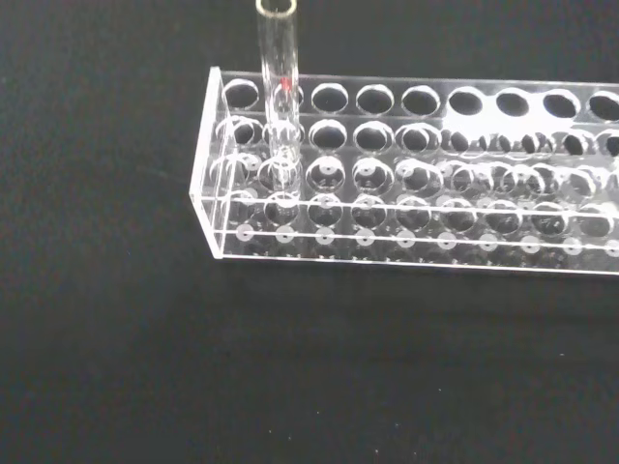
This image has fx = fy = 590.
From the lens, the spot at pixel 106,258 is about 35 centimeters away.
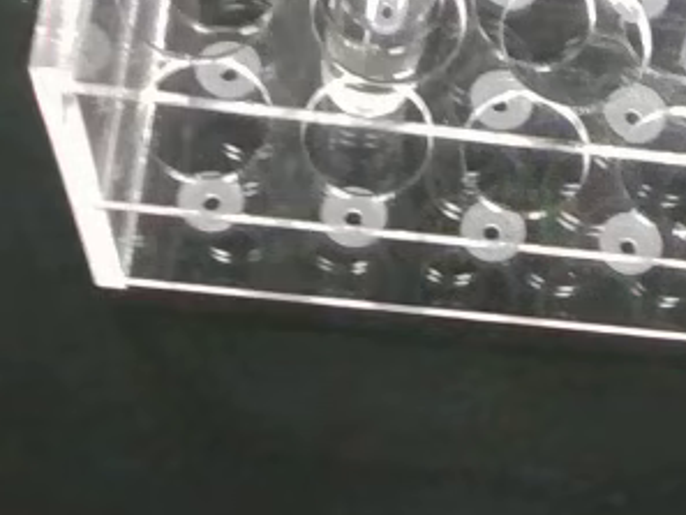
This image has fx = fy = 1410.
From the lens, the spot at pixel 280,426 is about 23 centimeters away.
